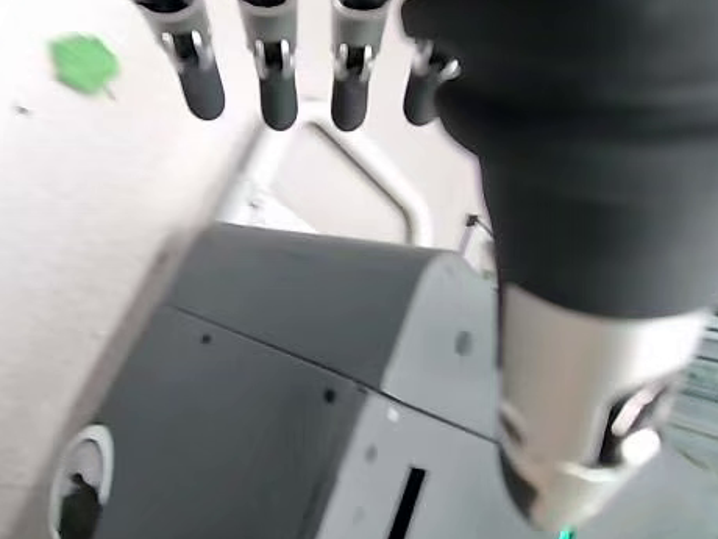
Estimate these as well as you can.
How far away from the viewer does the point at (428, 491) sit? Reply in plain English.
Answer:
From where the picture was taken, the point at (428, 491) is about 41.4 cm away.
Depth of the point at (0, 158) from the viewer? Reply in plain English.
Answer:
The camera sees the point at (0, 158) at a depth of 50.8 cm.
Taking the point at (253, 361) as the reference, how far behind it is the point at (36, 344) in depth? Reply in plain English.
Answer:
Relative to the point at (253, 361), the point at (36, 344) is further back by 9.8 cm.
